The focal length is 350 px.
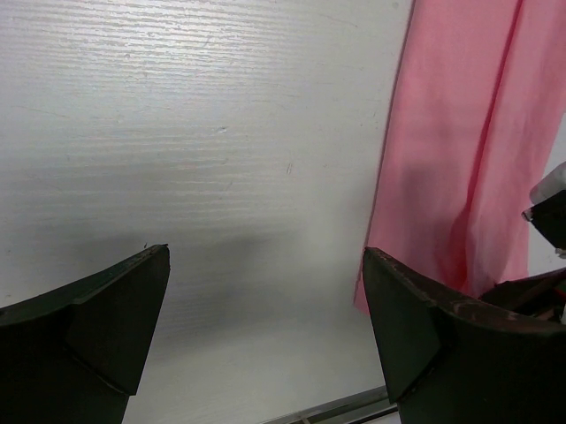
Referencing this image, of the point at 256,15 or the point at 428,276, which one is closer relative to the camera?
the point at 256,15

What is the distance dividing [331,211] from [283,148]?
57 mm

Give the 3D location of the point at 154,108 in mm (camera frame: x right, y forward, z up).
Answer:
(-64, 181, 56)

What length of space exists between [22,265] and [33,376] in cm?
13.9

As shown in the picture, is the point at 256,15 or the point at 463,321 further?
the point at 256,15

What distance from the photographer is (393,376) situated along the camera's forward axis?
0.110m

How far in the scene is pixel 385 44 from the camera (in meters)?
0.219

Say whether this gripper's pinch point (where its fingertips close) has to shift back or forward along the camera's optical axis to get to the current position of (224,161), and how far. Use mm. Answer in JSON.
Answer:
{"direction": "forward", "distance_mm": 54}

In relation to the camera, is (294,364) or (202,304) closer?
(202,304)

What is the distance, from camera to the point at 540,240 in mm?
340

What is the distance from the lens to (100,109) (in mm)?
173

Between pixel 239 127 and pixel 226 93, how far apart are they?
0.020 m

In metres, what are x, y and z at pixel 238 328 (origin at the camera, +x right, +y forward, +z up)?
(-0.026, 0.240, -0.078)

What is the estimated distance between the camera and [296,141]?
0.709 ft

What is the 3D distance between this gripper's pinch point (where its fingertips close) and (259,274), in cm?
8.8

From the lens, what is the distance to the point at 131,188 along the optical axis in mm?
189

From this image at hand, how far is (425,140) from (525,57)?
10.8cm

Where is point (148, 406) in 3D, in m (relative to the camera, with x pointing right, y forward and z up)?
(-0.086, 0.232, -0.129)

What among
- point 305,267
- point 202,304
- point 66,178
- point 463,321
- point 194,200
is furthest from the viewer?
point 305,267

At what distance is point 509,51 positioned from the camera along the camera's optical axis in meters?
0.258

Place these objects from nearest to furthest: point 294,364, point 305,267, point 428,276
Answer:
1. point 305,267
2. point 294,364
3. point 428,276

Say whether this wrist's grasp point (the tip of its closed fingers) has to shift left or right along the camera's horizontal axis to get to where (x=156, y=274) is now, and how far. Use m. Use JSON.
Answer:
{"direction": "left", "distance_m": 0.042}

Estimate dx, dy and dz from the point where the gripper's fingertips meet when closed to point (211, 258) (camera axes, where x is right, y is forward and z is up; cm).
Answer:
(-3.5, 6.8, -1.0)

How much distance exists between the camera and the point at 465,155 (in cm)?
27.1

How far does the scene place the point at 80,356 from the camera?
0.085 metres

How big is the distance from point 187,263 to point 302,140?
4.11 inches

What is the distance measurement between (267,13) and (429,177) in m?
0.165
